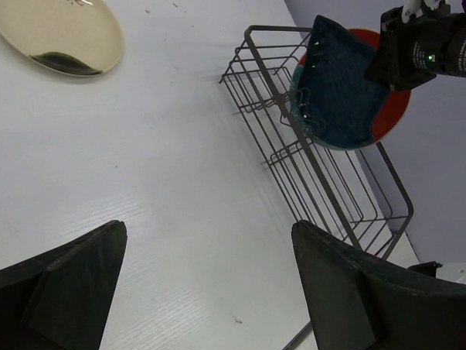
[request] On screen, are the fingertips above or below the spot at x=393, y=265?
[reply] Above.
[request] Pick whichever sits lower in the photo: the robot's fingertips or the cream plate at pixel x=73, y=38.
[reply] The robot's fingertips.
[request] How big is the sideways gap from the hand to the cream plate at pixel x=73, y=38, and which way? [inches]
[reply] Left: 7.0 inches.
